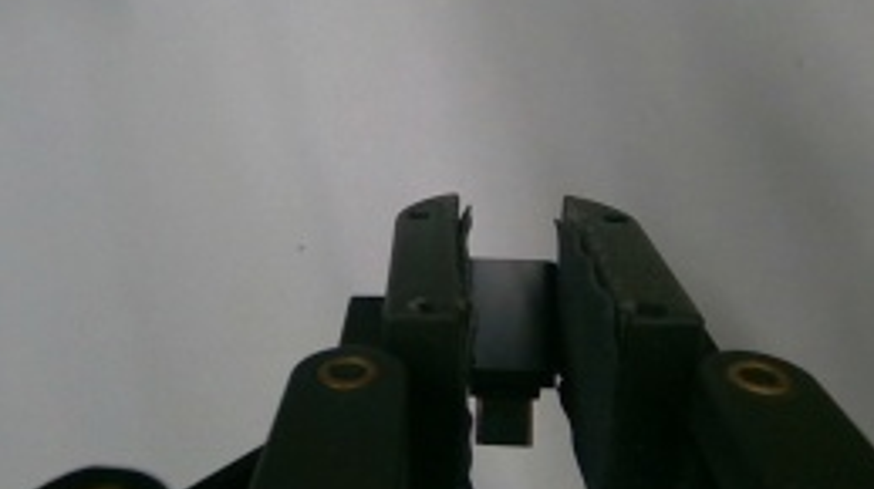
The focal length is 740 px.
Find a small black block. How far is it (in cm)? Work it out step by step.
Pixel: (511, 311)
Edges: (512, 261), (512, 443)
Apparent size = 443 − 261 = 182 px
True size ≈ 2.2 cm
Distance = focal length × true size / apparent size = 740 × 2.2 / 182 = 8.9 cm
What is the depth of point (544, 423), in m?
0.156
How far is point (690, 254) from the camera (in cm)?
16.5
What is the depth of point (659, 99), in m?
0.177
